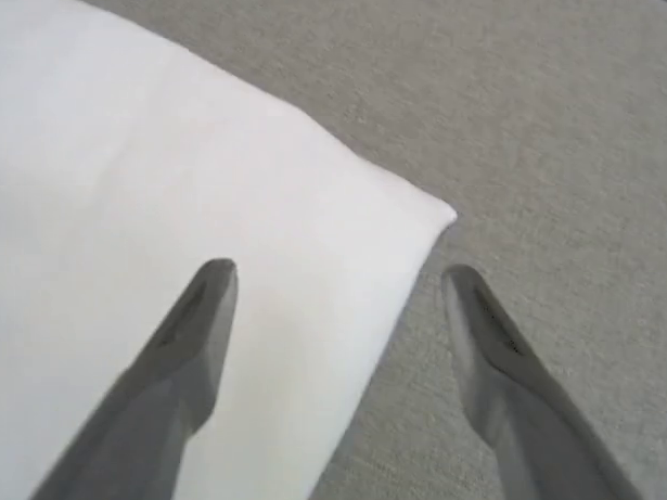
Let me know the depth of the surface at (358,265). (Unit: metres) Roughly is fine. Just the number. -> 0.18
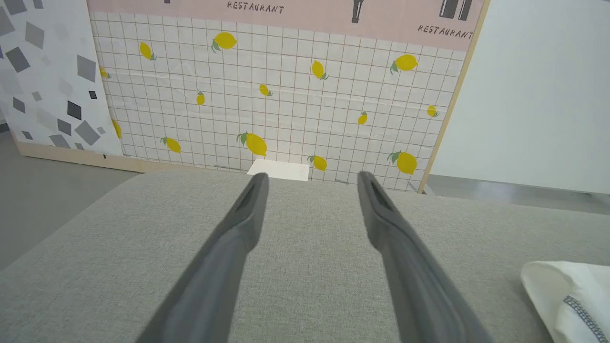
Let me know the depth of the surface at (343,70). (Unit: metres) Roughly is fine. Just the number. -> 0.78
